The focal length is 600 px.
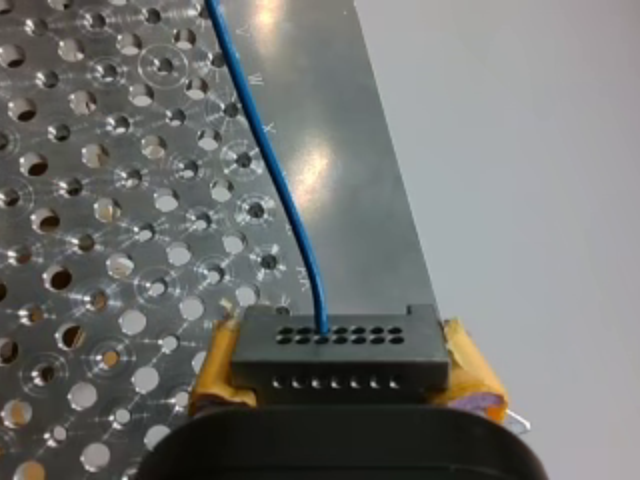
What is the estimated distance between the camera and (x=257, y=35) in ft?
0.786

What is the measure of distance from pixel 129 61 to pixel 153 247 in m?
0.070

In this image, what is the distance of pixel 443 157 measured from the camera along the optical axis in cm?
26.2

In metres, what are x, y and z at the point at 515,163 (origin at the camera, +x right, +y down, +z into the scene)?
(0.088, -0.035, 0.272)

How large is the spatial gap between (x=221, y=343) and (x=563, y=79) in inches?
9.13

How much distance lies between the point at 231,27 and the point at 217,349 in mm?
153

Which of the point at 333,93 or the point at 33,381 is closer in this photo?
the point at 33,381

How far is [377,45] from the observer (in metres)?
0.263

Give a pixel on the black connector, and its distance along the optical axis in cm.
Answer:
(339,351), 11.7 cm

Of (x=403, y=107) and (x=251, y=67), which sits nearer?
(x=251, y=67)

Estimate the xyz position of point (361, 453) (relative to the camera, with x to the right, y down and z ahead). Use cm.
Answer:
(0.5, 2.8, 7.7)

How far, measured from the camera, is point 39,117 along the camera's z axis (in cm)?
21.3

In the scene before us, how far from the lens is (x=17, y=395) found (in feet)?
0.635

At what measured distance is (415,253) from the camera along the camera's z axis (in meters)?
0.238

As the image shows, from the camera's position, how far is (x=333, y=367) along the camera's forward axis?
0.114 meters

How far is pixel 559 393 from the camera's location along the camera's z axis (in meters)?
0.255

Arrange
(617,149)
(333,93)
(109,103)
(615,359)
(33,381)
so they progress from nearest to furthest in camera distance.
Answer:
(33,381)
(109,103)
(333,93)
(615,359)
(617,149)

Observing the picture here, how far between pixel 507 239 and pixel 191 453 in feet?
0.691
